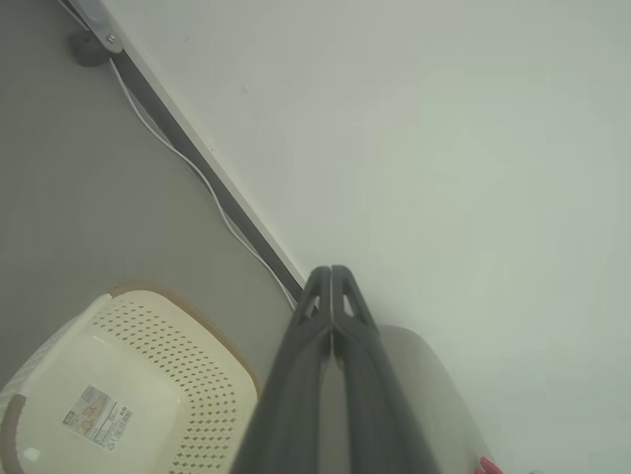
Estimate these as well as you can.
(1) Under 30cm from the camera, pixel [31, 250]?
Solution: No.
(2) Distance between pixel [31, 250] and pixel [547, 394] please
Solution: Approximately 120.8cm.
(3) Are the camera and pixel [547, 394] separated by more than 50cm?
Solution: Yes.
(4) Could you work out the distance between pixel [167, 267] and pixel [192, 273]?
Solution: Approximately 5.5cm.
